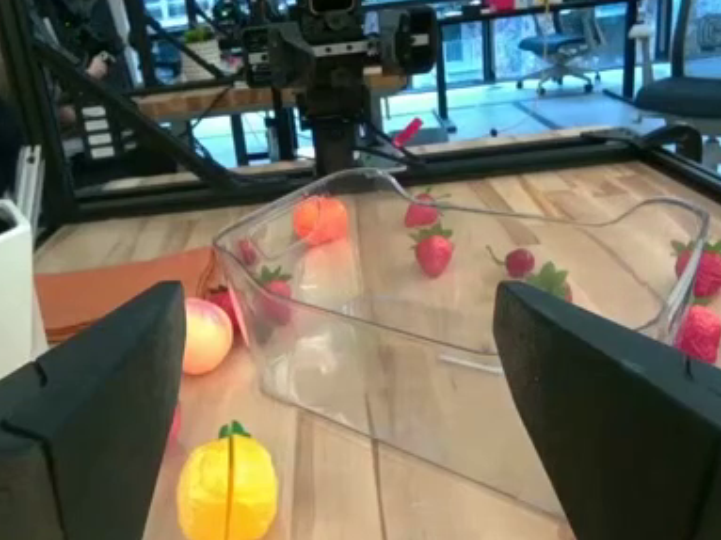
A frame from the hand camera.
Euclidean distance to the orange fruit near 311,213 from fingertips: 39 cm
